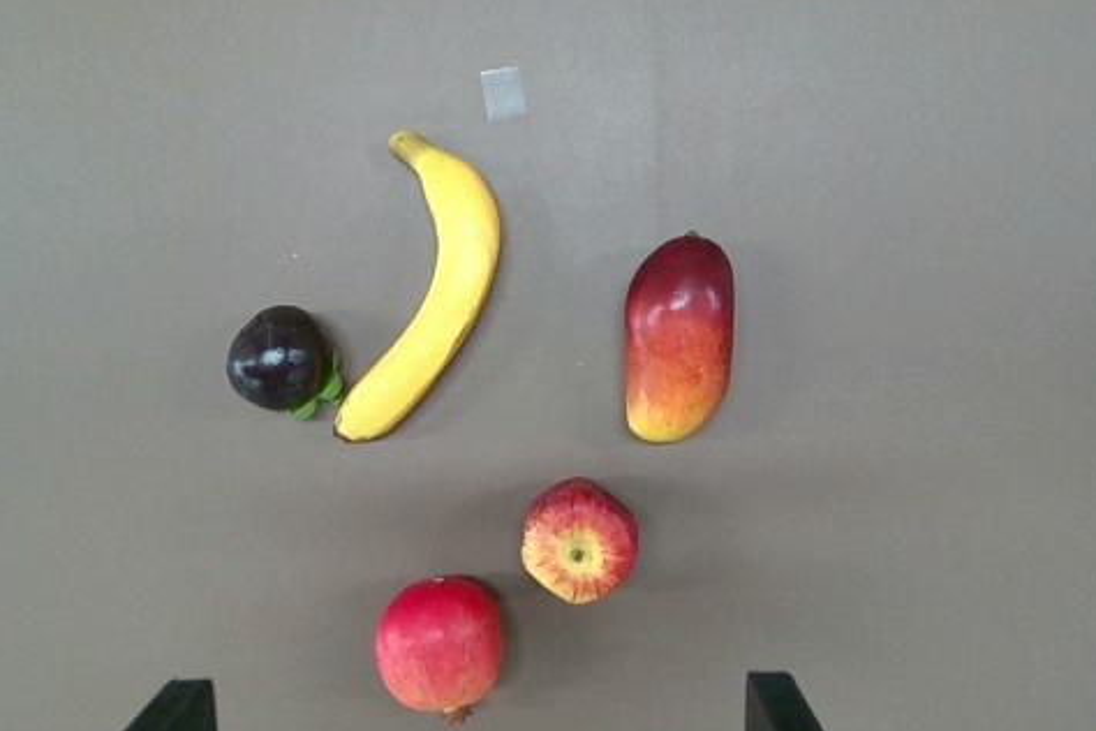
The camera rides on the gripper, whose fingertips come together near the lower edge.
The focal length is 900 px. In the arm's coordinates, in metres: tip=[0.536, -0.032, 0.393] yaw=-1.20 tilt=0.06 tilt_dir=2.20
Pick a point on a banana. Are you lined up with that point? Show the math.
Banana: at (461, 207)
Where the gripper would land: (562, 390)
Offset right in the image ~ -0.056 m
Offset up in the image ~ 0.113 m
Image right, in the arm's axes = (cos(yaw), sin(yaw)) = (cos(-1.20), sin(-1.20)) = (0.362, -0.932)
Image up, in the arm's axes = (-sin(yaw), cos(yaw)) = (0.932, 0.362)
Move = offset right * image right + offset up * image up = -0.056 * (0.362, -0.932) + 0.113 * (0.932, 0.362) = (0.085, 0.093) m
Target = tip + move = (0.536, -0.032) + (0.085, 0.093) = (0.621, 0.061) m
Distance to move = sqrt(0.085**2 + 0.093**2) = 0.126 m
Lined up (within 0.02 m)? 0.126 >= 0.02, so no
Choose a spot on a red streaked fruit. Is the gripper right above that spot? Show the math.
Red streaked fruit: at (683, 299)
Where the gripper would land: (562, 390)
Offset right in the image ~ 0.070 m
Offset up in the image ~ 0.058 m
Image right, in the arm's axes = (cos(yaw), sin(yaw)) = (cos(-1.20), sin(-1.20)) = (0.362, -0.932)
Image up, in the arm's axes = (-sin(yaw), cos(yaw)) = (0.932, 0.362)
Move = offset right * image right + offset up * image up = 0.070 * (0.362, -0.932) + 0.058 * (0.932, 0.362) = (0.079, -0.044) m
Target = tip + move = (0.536, -0.032) + (0.079, -0.044) = (0.615, -0.076) m
Distance to move = sqrt(0.079**2 + (-0.044)**2) = 0.090 m
Lined up (within 0.02 m)? 0.090 >= 0.02, so no
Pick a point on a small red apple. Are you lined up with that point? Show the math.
Small red apple: at (579, 544)
Where the gripper would land: (562, 390)
Offset right in the image ~ 0.011 m
Offset up in the image ~ -0.080 m
Image right, in the arm's axes = (cos(yaw), sin(yaw)) = (cos(-1.20), sin(-1.20)) = (0.362, -0.932)
Image up, in the arm's axes = (-sin(yaw), cos(yaw)) = (0.932, 0.362)
Move = offset right * image right + offset up * image up = 0.011 * (0.362, -0.932) + (-0.080) * (0.932, 0.362) = (-0.071, -0.039) m
Target = tip + move = (0.536, -0.032) + (-0.071, -0.039) = (0.465, -0.071) m
Distance to move = sqrt((-0.071)**2 + (-0.039)**2) = 0.081 m
Lined up (within 0.02 m)? 0.081 >= 0.02, so no
